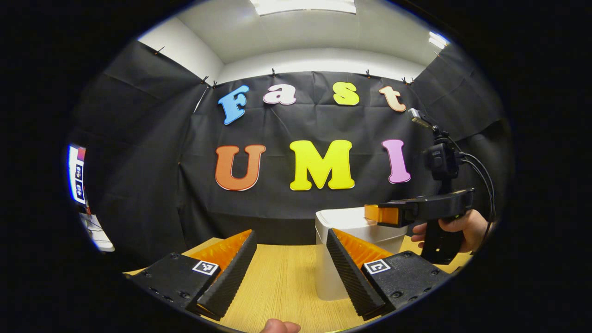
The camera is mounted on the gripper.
Estimate the true distance between point (293, 135) and point (205, 237). Use millimetres.
Answer:
864 mm
Checking: how far is the booth wall @ (286, 203) from my camera right now, in millimetres?
Answer:
721 mm
In the actual world, the booth wall @ (286, 203) is how far from point (270, 119), in millimetres?
Answer:
561 mm
What's the length of the vector from point (274, 138) to point (252, 179), in millimetres?
Answer:
283 mm
